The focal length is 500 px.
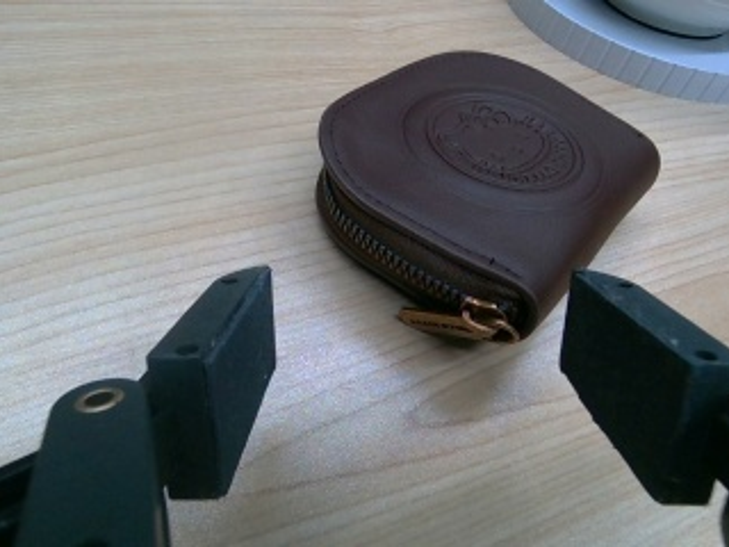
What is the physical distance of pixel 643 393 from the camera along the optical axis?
0.076m

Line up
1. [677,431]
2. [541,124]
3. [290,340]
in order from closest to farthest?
[677,431] → [290,340] → [541,124]

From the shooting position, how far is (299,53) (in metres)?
0.217

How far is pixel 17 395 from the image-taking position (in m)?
0.116

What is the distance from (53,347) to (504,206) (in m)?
0.121

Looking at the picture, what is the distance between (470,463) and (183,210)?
0.367 feet

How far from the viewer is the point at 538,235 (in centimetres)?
12.6

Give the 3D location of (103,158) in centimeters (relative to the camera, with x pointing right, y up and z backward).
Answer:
(-8.6, 3.8, -16.4)

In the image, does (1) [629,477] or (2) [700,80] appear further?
(2) [700,80]

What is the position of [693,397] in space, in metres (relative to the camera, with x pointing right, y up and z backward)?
(0.045, -0.017, -0.067)

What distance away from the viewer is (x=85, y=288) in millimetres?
135

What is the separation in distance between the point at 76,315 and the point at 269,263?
5.3 cm

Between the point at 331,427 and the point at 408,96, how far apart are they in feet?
0.335

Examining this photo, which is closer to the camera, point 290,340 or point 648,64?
point 290,340

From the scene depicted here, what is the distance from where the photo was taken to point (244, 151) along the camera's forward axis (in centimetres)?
17.5

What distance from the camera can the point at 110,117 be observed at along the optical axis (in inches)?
6.93

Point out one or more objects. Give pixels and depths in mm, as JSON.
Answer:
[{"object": "brown zip pouch", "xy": [486, 172], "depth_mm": 138}]

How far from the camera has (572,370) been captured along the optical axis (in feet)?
0.322
